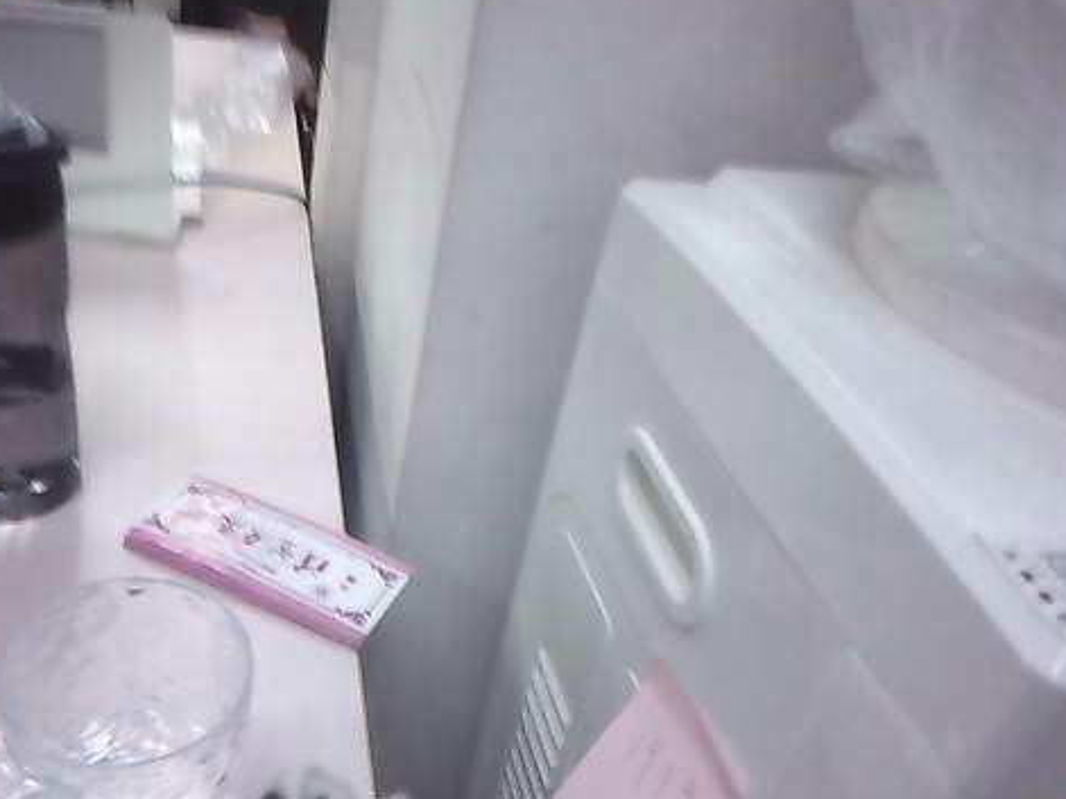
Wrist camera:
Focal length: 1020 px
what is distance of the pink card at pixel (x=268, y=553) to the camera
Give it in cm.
50.4 cm from the camera.
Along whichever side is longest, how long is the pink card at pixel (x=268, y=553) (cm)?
13.0 cm or so.
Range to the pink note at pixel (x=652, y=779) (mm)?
I'd say 379 mm.
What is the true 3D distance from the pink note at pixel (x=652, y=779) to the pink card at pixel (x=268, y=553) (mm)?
It comes to 210 mm.
